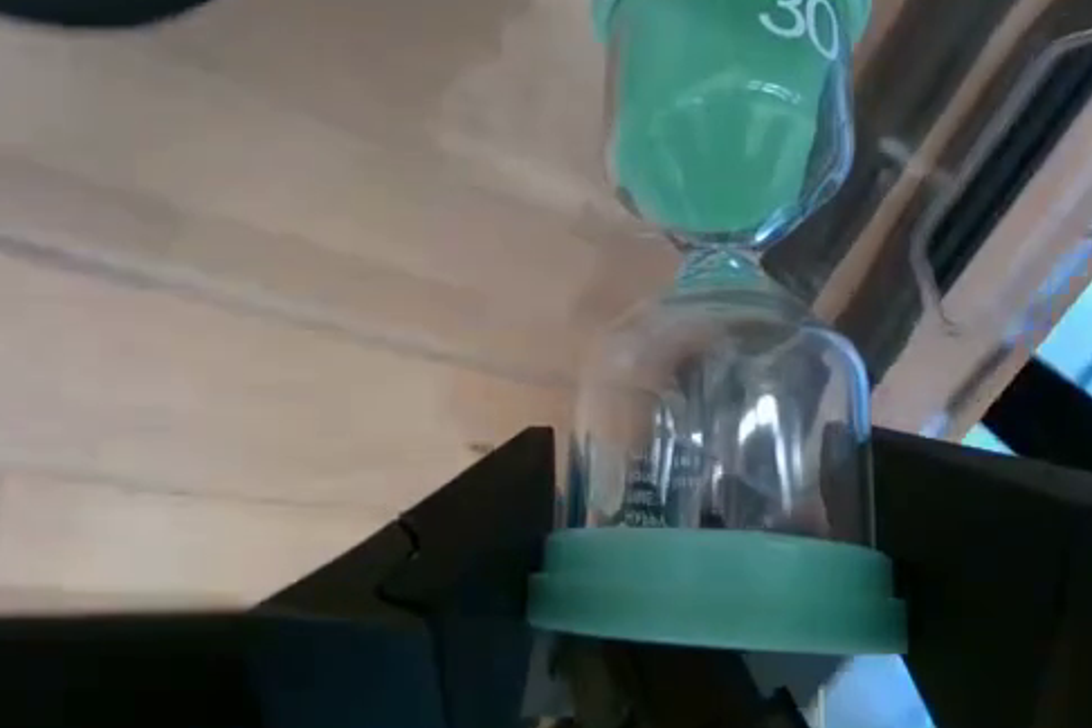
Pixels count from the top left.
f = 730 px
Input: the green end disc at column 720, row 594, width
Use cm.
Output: It's about 1.1 cm across.
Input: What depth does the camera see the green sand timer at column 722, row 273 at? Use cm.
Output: About 9.4 cm.
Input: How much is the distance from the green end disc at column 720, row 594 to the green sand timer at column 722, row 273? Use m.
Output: It's about 0.040 m.
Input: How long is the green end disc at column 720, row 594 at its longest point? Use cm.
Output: Approximately 4.0 cm.
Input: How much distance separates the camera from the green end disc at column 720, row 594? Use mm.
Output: It's about 72 mm away.
